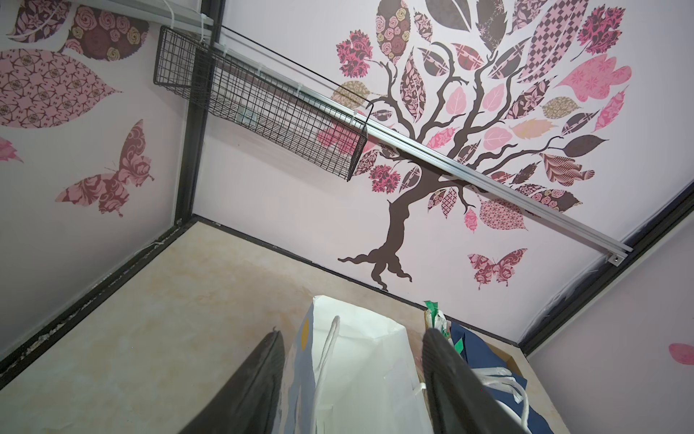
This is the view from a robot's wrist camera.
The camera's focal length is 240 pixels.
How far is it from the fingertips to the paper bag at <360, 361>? ~26.9 cm
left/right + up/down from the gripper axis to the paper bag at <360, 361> right by 1.5 cm; down by 22.9 cm
